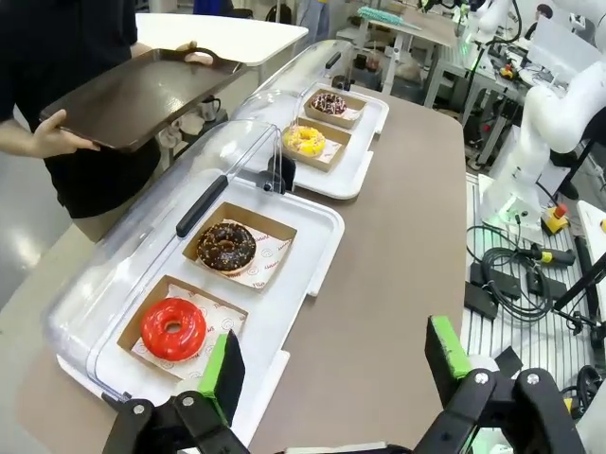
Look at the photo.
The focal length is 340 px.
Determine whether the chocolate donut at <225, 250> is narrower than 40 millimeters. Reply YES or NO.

NO.

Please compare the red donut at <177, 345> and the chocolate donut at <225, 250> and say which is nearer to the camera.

The red donut.

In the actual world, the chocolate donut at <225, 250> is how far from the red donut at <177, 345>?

169 millimeters.

